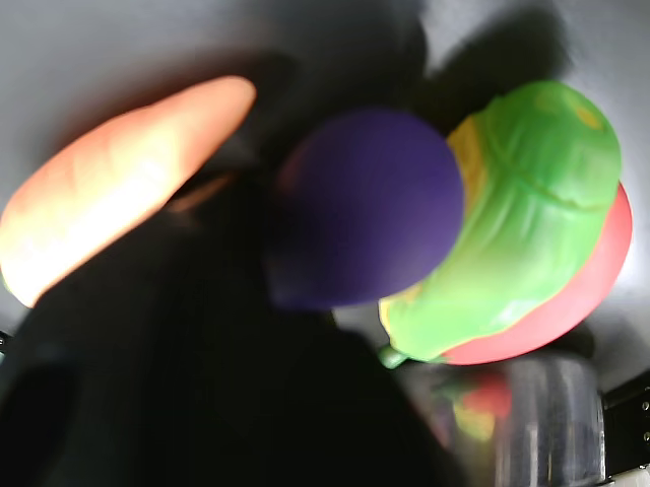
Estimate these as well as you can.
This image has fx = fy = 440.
the spot at pixel (536, 16) depth value (inches): 4
distance camera to the spot at pixel (121, 22) (inches): 4
Euclidean distance the spot at pixel (199, 16) to the spot at pixel (121, 22) (inches): 1
